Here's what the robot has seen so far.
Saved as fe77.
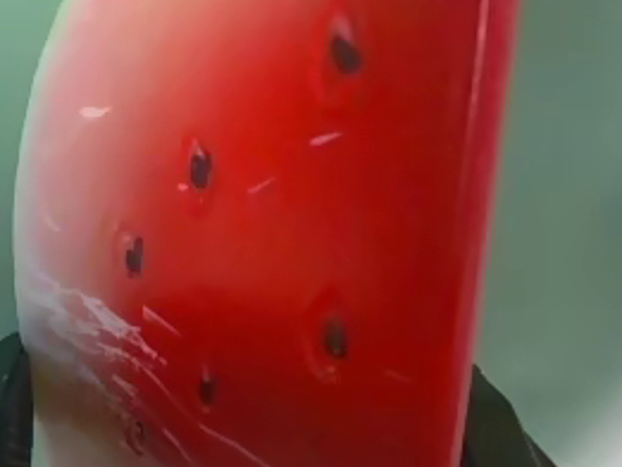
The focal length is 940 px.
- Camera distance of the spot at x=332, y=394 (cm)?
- approximately 8.7 centimetres
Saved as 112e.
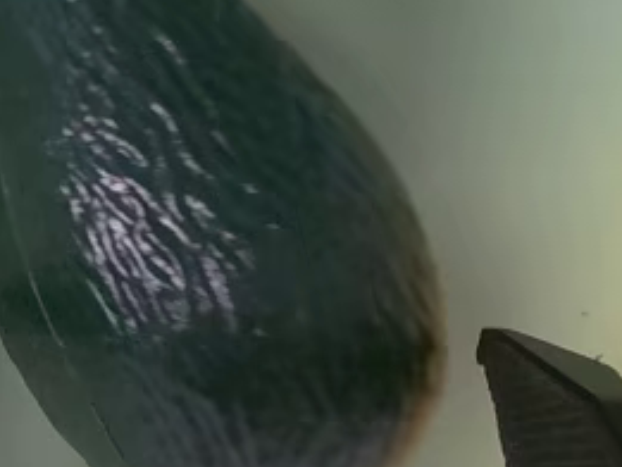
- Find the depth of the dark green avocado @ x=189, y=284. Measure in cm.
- approximately 10.8 centimetres
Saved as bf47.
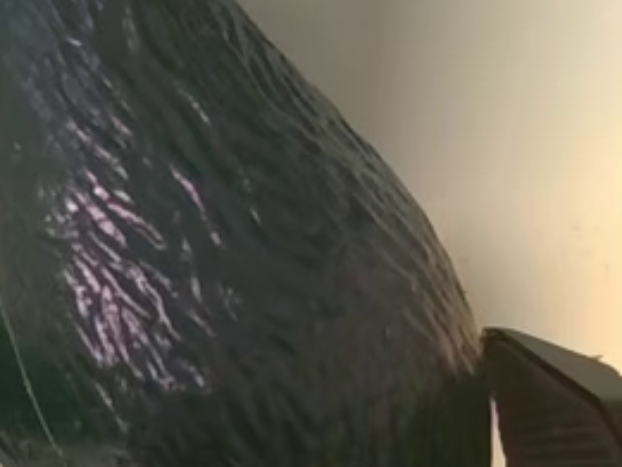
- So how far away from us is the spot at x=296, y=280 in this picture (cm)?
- approximately 9.3 centimetres
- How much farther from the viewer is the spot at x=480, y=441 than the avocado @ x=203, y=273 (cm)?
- approximately 2.7 centimetres
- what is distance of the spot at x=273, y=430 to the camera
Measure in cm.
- approximately 9.2 centimetres
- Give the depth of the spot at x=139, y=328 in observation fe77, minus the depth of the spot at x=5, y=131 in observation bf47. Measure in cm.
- 2.1 centimetres
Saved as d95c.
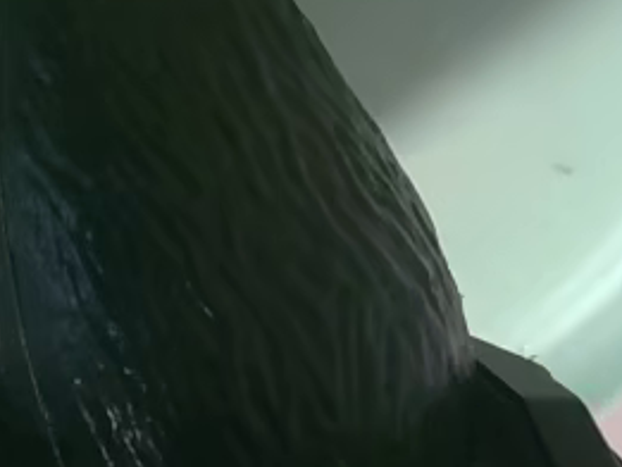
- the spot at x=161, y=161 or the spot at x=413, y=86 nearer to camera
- the spot at x=161, y=161
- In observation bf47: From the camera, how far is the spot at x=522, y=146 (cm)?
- approximately 17.3 centimetres
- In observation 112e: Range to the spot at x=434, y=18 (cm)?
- approximately 17.3 centimetres
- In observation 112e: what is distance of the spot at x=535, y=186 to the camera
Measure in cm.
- approximately 19.7 centimetres
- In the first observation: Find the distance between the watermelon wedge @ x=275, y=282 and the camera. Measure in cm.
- approximately 9.1 centimetres
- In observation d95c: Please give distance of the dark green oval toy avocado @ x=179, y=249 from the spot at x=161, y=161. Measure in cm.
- approximately 0.8 centimetres
